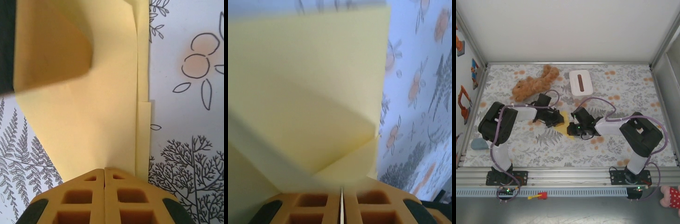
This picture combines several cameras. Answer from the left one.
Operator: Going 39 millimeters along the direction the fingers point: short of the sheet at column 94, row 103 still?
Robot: no
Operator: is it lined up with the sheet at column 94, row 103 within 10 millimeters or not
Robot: no
